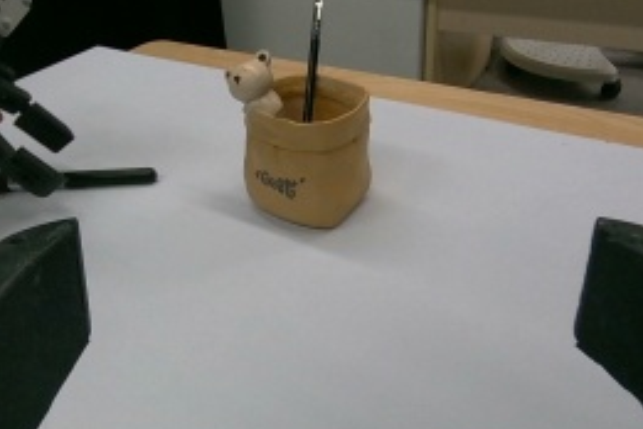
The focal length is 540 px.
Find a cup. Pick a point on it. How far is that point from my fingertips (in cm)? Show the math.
Where the fingertips would meet: pixel (324, 235), depth ≈ 11.2 cm
Cup: pixel (309, 156), depth ≈ 31.2 cm
Ahead = object depth - fingertip depth = 31.2 - 11.2 = 20.0 cm
Right of the fingertips ≈ 0.7 cm
Down from the fingertips ≈ -3.4 cm
Distance = √(ahead² + right² + down²) = √(20.0² + 0.7² + (-3.4)²) = 20.3 cm
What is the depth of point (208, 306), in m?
0.298
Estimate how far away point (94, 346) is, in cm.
28.1
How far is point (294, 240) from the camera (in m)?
0.338
